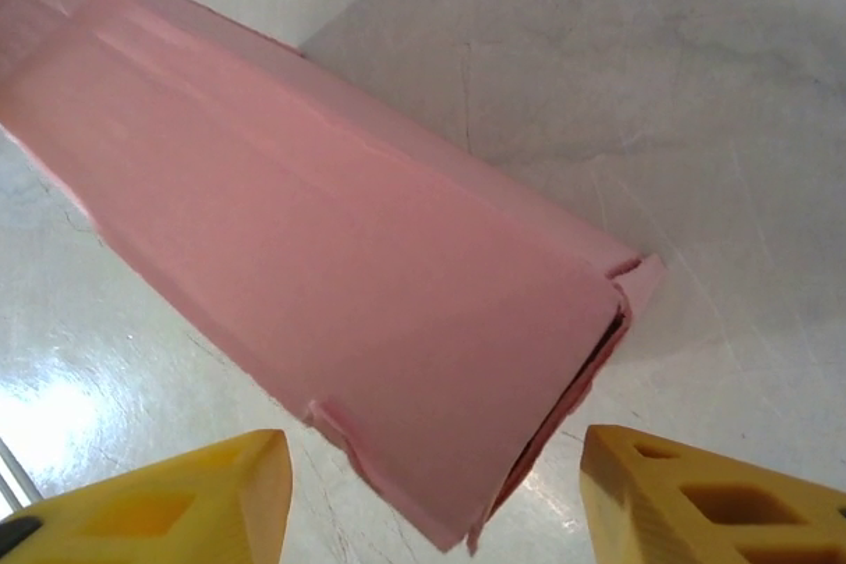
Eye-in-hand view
### Tell me how far the end effector's fingertips are from the paper box @ (307, 237). [m] Use a full sentence.
Distance from the claw tips to the paper box @ (307, 237) is estimated at 0.043 m.

